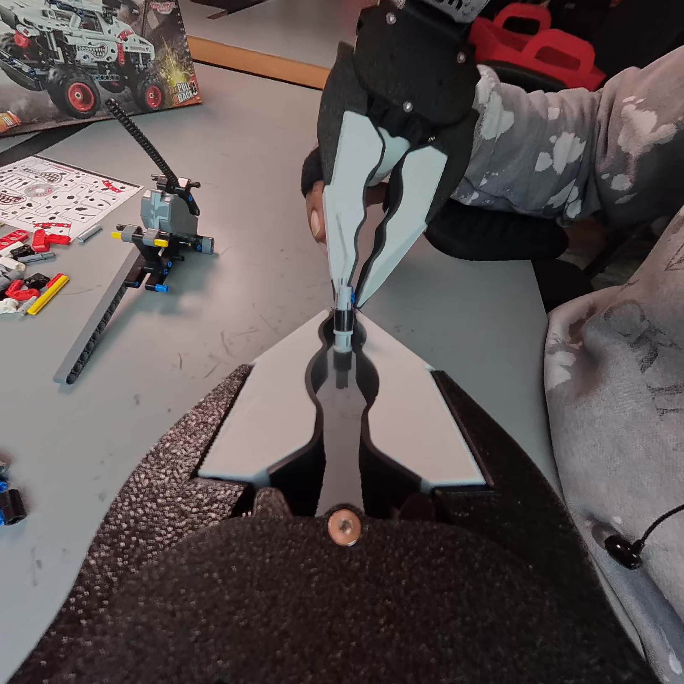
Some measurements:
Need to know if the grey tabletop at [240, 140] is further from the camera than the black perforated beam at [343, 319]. Yes
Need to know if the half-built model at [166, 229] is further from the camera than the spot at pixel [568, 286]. No
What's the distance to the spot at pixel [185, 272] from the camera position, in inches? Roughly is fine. Roughly 10 inches from the viewpoint.
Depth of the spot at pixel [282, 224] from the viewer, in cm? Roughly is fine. Somewhere near 31 centimetres.
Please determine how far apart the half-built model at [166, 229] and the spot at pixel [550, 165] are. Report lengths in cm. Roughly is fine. Looks like 36 centimetres.
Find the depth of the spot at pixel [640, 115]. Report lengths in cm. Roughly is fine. Somewhere near 25 centimetres.
